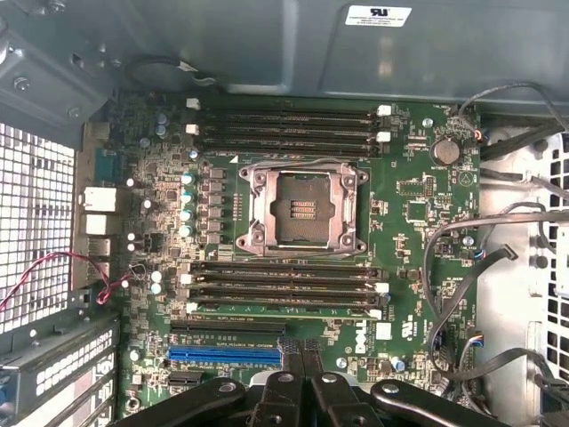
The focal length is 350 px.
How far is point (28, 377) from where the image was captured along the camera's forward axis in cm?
17.7

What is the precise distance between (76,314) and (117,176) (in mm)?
109

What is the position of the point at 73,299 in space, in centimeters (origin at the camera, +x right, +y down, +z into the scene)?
(-15.0, 5.8, 24.7)

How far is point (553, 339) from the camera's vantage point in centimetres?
28.2

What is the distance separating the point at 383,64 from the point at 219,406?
0.721 feet

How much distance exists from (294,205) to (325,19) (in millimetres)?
137

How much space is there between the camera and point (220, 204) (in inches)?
10.93

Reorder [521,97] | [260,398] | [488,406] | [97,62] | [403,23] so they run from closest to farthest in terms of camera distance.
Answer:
[260,398], [403,23], [97,62], [521,97], [488,406]

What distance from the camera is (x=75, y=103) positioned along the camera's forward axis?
0.699 ft

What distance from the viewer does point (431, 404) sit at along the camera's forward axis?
0.09 meters

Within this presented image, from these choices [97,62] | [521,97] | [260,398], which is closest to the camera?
[260,398]

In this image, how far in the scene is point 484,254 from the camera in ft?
0.86

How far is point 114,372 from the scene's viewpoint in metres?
0.27

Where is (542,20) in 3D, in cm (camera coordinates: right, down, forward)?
(13.0, -9.8, 17.4)

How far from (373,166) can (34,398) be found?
0.27 m

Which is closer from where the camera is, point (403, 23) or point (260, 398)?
point (260, 398)

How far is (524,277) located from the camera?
0.29 m

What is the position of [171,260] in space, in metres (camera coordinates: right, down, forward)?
(-0.090, 0.034, 0.281)

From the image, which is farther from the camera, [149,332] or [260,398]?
[149,332]

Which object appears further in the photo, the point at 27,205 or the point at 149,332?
the point at 149,332

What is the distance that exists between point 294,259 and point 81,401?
0.17 m

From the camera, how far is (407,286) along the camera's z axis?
0.920 feet

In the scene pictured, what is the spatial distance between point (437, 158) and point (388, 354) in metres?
0.16
